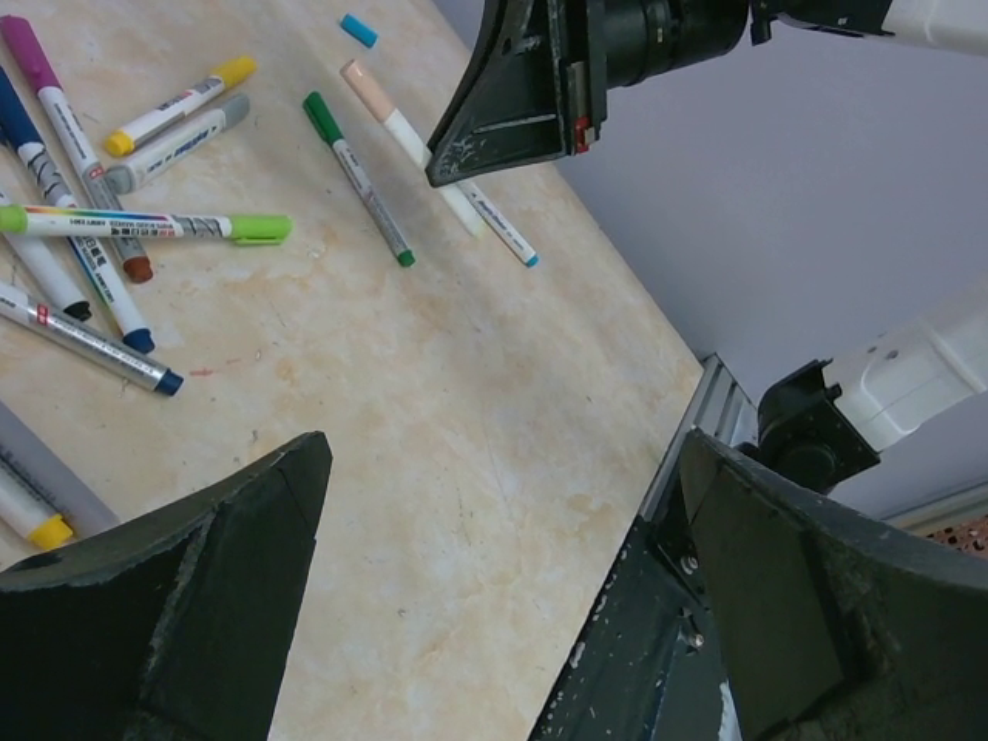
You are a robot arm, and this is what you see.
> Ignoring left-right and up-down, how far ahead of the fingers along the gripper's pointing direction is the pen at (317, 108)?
12.6 in more.
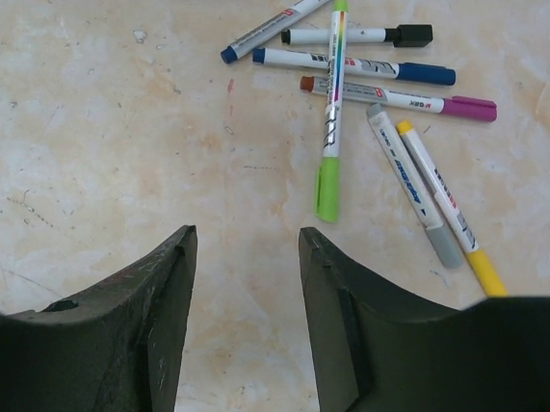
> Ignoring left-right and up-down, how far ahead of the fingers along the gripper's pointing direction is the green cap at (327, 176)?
3.1 in more.
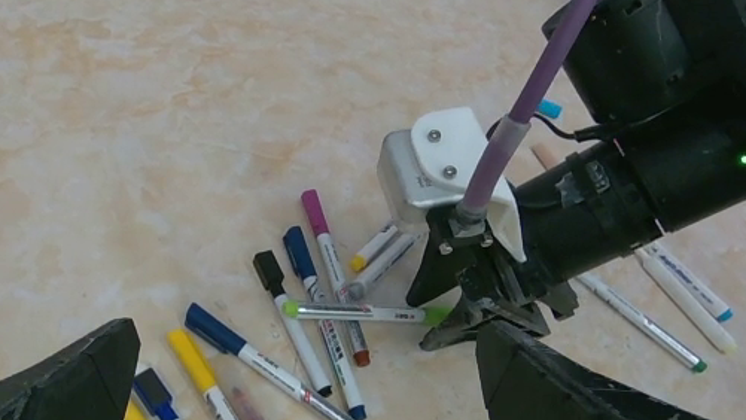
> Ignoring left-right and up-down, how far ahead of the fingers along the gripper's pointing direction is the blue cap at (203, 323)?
4.5 in more.
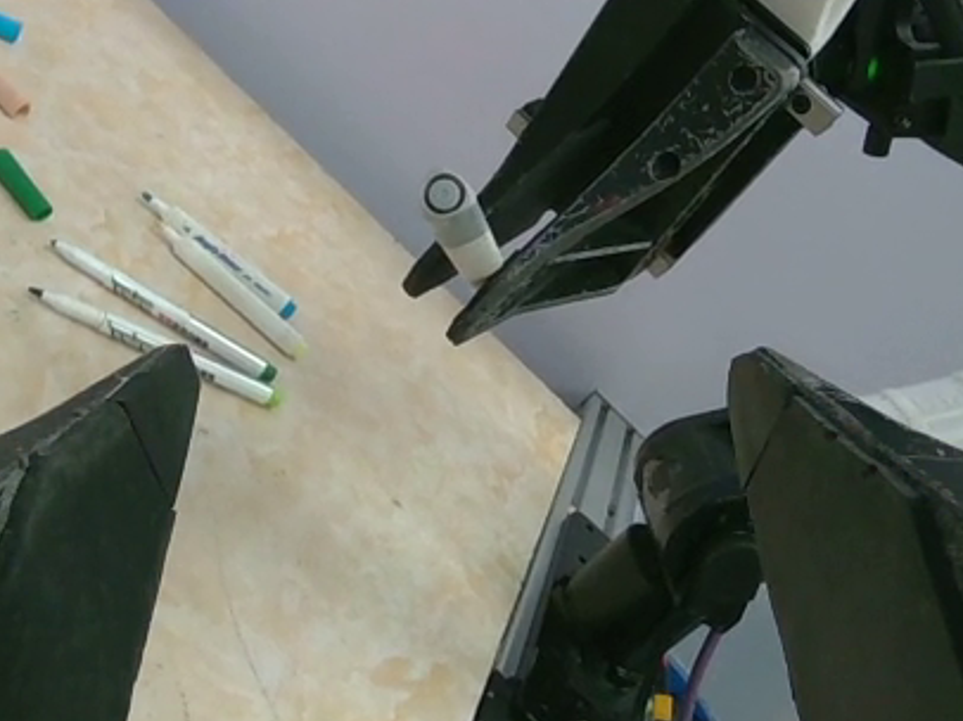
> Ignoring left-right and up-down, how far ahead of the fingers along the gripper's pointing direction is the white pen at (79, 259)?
8.1 in more.
